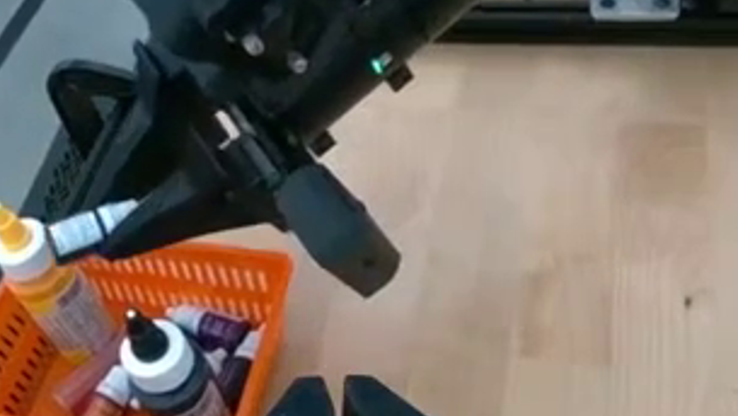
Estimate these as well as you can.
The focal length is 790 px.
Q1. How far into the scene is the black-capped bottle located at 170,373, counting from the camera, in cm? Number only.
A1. 29.7

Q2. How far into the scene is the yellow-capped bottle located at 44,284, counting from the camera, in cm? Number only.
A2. 35.0

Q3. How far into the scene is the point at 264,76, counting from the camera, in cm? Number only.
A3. 28.2

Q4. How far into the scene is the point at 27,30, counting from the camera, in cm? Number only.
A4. 203.5

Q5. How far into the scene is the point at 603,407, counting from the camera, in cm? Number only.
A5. 37.2

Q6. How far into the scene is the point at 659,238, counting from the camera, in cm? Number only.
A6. 42.9

